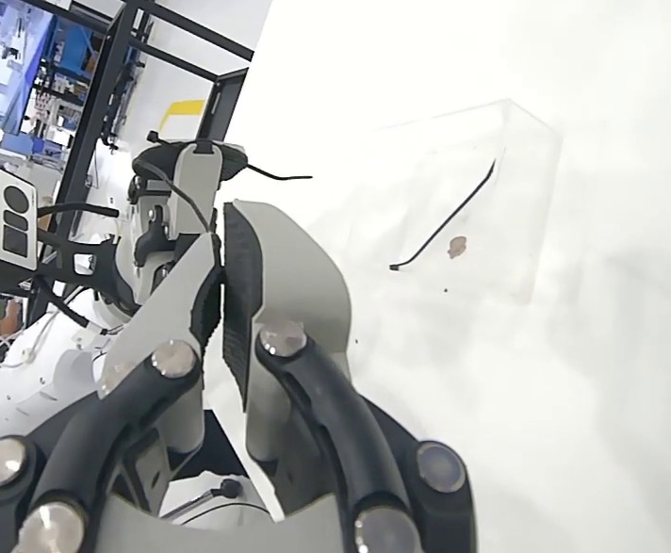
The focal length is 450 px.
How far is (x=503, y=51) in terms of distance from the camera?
284 mm

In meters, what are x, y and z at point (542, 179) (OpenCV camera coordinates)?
(0.107, -0.052, 0.257)

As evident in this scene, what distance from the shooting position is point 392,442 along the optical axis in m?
0.08

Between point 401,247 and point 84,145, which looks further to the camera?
point 84,145

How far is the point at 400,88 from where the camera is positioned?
1.141ft

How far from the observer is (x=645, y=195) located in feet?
0.73

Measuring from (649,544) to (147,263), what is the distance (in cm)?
24.8

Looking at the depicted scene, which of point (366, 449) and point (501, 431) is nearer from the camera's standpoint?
point (366, 449)

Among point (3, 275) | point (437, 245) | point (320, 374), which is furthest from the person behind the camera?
point (437, 245)

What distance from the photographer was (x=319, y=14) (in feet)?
1.50

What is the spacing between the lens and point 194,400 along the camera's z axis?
0.266 feet

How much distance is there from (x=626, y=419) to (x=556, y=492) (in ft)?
0.15

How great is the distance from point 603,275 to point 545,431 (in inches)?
2.99

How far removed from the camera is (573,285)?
0.24 metres

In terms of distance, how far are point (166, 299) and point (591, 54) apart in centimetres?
25.6

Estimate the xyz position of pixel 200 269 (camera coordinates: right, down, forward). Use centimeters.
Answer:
(-3.1, -0.1, 10.2)

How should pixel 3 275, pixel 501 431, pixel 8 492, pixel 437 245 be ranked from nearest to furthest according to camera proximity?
1. pixel 8 492
2. pixel 3 275
3. pixel 501 431
4. pixel 437 245

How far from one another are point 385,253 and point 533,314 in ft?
0.36

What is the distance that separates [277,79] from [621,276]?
0.40 metres

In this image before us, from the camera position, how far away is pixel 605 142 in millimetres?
235

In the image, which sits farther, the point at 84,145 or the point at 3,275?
the point at 84,145

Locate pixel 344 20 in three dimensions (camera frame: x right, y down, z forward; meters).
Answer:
(0.012, -0.248, 0.419)

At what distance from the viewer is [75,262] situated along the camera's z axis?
0.926 ft
